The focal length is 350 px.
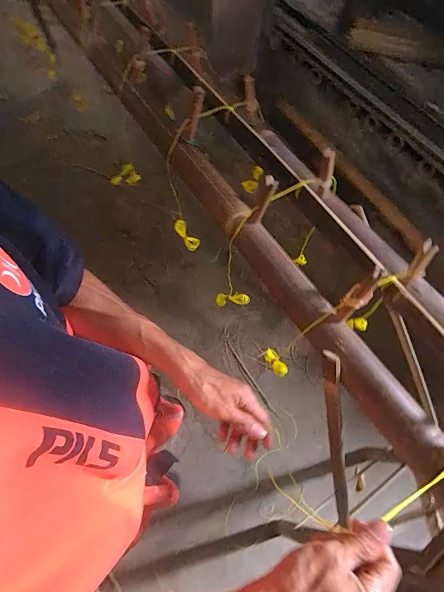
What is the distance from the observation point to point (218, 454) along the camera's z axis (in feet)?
3.77

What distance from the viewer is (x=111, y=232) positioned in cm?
149.1

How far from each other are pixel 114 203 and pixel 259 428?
4.357ft

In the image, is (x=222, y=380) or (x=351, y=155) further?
(x=351, y=155)

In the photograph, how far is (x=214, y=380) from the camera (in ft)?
1.28

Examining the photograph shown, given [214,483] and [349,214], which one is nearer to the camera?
[349,214]

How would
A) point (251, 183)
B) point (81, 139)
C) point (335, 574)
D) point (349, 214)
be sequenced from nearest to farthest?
1. point (335, 574)
2. point (349, 214)
3. point (251, 183)
4. point (81, 139)

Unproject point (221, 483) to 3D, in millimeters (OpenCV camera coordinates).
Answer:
(-1, 582, 1098)

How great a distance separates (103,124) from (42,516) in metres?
1.55

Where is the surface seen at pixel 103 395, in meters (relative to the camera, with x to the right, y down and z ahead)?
(-0.125, 0.105, 0.372)

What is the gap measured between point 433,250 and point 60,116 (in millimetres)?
1552

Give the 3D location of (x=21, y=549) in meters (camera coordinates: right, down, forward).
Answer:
(-0.126, 0.160, 0.224)

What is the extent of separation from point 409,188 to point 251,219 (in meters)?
1.28

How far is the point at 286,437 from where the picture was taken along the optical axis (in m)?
1.17

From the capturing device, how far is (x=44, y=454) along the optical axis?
0.23 metres

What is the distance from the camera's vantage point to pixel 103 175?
1508mm

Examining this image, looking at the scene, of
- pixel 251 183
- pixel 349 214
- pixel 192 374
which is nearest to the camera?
pixel 192 374

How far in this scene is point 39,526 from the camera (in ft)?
0.79

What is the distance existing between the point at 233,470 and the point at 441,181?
129.8cm

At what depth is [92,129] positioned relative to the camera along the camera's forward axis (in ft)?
4.91

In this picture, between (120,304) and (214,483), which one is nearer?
(120,304)

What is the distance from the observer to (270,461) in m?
1.15

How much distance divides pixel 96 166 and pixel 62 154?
0.444 ft
